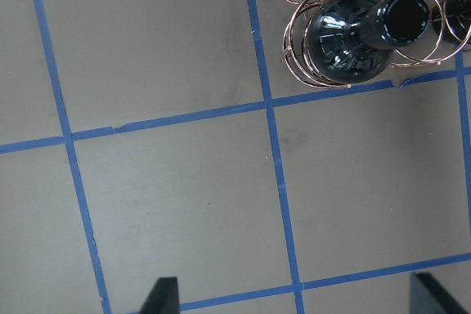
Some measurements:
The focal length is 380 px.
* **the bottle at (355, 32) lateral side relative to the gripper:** Right.
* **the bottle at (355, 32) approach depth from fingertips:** 116 millimetres.
